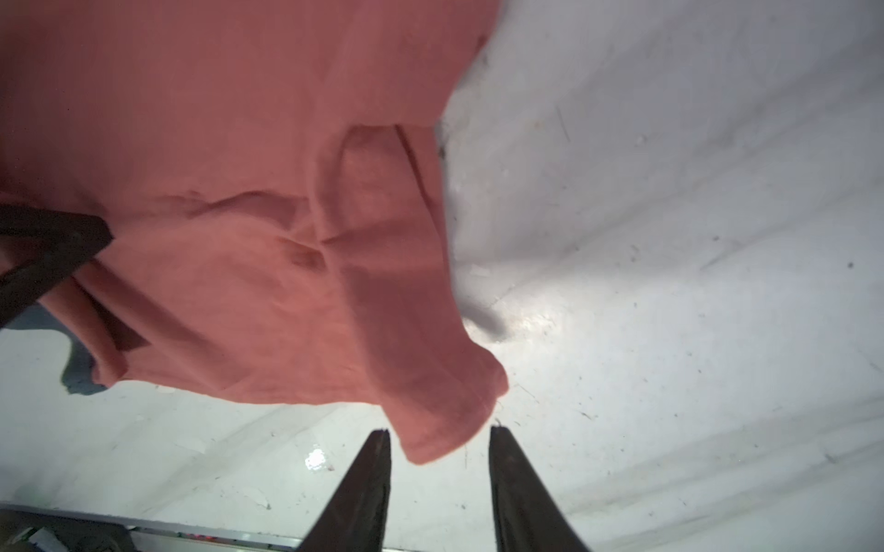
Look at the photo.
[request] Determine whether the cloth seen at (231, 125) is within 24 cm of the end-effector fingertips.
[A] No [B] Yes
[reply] [B] Yes
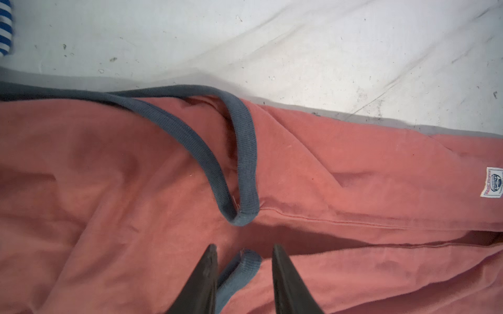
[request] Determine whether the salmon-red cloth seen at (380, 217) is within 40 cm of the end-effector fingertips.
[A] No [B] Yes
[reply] [B] Yes
